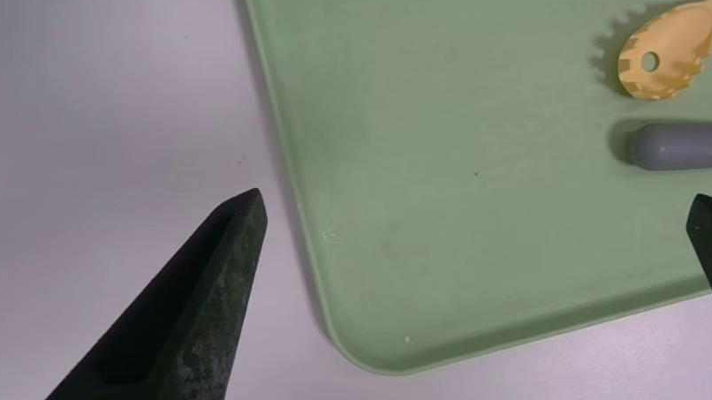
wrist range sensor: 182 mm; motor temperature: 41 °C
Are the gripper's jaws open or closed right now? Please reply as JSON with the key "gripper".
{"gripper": "open"}
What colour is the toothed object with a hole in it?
Yellow-orange
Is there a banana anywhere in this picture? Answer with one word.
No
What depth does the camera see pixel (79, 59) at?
Approximately 28 centimetres.
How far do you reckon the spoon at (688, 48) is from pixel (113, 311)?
About 31 centimetres.
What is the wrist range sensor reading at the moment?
The wrist range sensor reads 182 mm.
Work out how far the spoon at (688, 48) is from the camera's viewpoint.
Depth: 27 centimetres.
